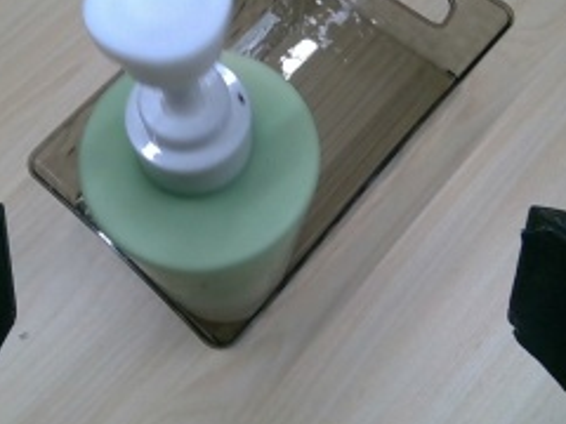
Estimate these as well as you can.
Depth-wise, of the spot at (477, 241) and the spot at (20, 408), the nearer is the spot at (20, 408).
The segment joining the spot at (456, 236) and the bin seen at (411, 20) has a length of 15 centimeters.
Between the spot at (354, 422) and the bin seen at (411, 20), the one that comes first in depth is the spot at (354, 422).
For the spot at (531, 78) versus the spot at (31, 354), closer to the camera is the spot at (31, 354).
